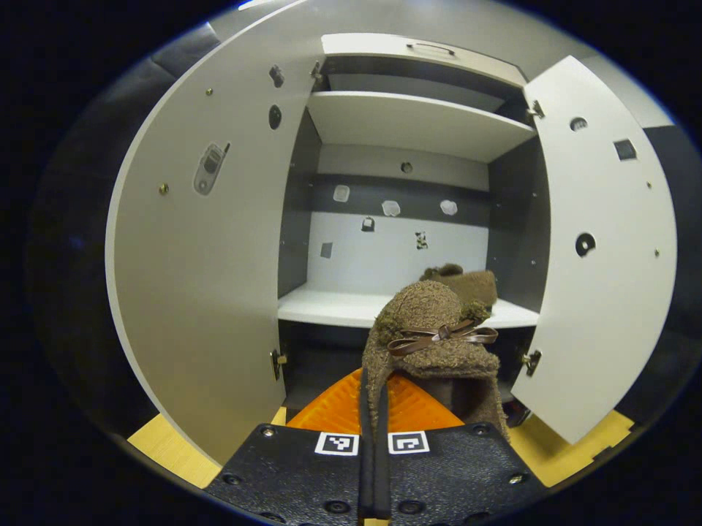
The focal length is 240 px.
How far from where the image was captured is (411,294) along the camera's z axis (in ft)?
0.545

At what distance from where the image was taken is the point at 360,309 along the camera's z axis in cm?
37.8

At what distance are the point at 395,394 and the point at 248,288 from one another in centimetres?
20.5

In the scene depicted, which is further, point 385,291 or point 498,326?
point 385,291

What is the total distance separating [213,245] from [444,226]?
0.544m

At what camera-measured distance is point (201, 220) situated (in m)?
0.155

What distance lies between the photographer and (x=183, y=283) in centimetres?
14.1

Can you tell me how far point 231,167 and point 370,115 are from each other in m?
0.371

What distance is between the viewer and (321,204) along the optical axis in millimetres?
586

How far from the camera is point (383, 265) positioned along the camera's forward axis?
602 mm

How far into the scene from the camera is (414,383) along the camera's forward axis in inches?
4.52

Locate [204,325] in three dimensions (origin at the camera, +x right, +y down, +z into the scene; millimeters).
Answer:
(-126, 59, 164)

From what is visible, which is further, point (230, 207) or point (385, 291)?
point (385, 291)

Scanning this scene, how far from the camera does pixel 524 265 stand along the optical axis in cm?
38.1

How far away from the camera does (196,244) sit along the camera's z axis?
15.3 centimetres

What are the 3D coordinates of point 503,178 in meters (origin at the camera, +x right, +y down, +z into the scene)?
(0.373, -0.244, 0.457)

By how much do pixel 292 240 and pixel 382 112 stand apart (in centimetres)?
35.5

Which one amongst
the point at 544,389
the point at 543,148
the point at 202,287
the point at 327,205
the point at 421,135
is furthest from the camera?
the point at 327,205

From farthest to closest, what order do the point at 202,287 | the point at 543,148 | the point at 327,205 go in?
1. the point at 327,205
2. the point at 543,148
3. the point at 202,287

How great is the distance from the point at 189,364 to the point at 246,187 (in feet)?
0.646

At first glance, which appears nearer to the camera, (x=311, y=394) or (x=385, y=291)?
(x=311, y=394)

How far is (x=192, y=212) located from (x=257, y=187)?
0.111 meters

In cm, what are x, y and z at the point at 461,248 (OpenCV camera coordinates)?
(29.6, -4.7, 57.7)
